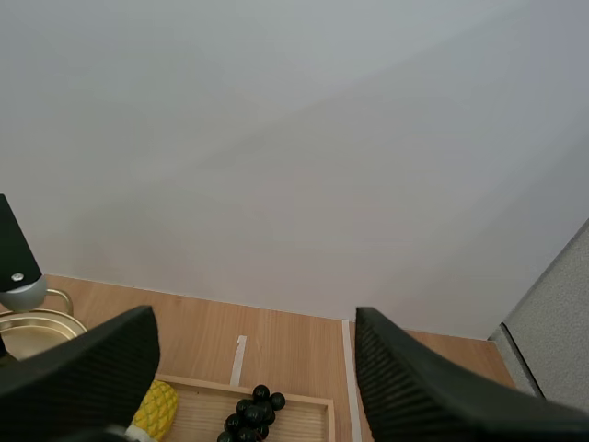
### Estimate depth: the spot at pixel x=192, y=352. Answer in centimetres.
roughly 49.9 centimeters

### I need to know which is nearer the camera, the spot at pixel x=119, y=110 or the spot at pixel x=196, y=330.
the spot at pixel x=119, y=110

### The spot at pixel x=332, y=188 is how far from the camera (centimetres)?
roughly 44.7 centimeters

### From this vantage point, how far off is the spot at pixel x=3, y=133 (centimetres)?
roughly 41.5 centimeters

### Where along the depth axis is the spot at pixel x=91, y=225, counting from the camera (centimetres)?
roughly 49.5 centimeters

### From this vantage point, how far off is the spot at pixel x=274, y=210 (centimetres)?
roughly 46.9 centimeters

